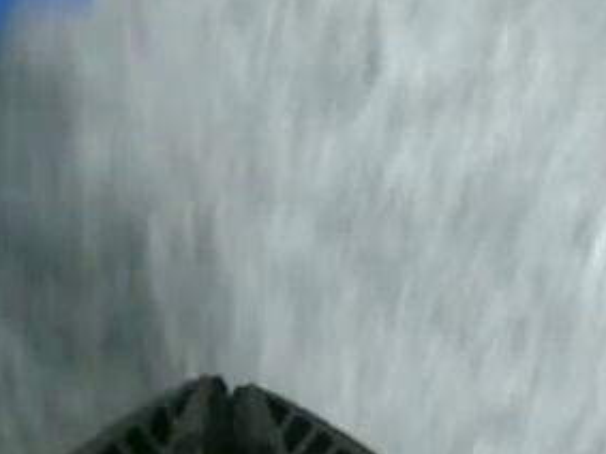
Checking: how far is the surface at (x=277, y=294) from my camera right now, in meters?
0.146 m
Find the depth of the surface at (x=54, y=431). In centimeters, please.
14.8 cm
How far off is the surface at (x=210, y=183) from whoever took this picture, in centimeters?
15.0 cm
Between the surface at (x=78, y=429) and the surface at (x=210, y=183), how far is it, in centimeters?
4.2 cm
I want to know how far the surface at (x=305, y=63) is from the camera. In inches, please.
5.9 in
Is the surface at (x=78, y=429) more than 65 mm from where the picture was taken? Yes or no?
Yes
